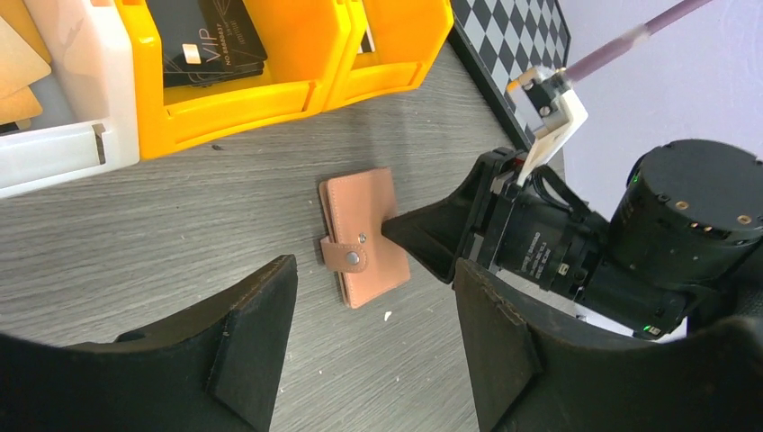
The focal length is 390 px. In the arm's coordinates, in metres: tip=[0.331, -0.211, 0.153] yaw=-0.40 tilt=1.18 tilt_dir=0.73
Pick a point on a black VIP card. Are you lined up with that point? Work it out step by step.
Black VIP card: pixel (213, 49)
Going straight down, the gripper lands at: (216, 264)
Error right in the image ≈ -0.017 m
Error up in the image ≈ 0.128 m
Image right, in the arm's axes = (cos(yaw), sin(yaw)) = (cos(-0.40), sin(-0.40)) = (0.921, -0.389)
Image up, in the arm's axes = (-sin(yaw), cos(yaw)) = (0.389, 0.921)
Move = error right * image right + error up * image up = -0.017 * (0.921, -0.389) + 0.128 * (0.389, 0.921) = (0.034, 0.125) m
Goal = tip + move = (0.331, -0.211) + (0.034, 0.125) = (0.365, -0.086) m
Length of the move = sqrt(0.034^2 + 0.125^2) = 0.130 m
Lined up (within 0.02 m)? 0.130 >= 0.02, so no
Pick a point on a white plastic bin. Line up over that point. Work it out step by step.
White plastic bin: pixel (77, 144)
Going straight down, the gripper lands at: (216, 264)
Error right in the image ≈ -0.081 m
Error up in the image ≈ 0.048 m
Image right, in the arm's axes = (cos(yaw), sin(yaw)) = (cos(-0.40), sin(-0.40)) = (0.921, -0.389)
Image up, in the arm's axes = (-sin(yaw), cos(yaw)) = (0.389, 0.921)
Move = error right * image right + error up * image up = -0.081 * (0.921, -0.389) + 0.048 * (0.389, 0.921) = (-0.056, 0.076) m
Goal = tip + move = (0.331, -0.211) + (-0.056, 0.076) = (0.275, -0.135) m
Length of the move = sqrt((-0.056)^2 + 0.076^2) = 0.094 m
Lined up to begin with (within 0.02 m)? 0.094 >= 0.02, so no
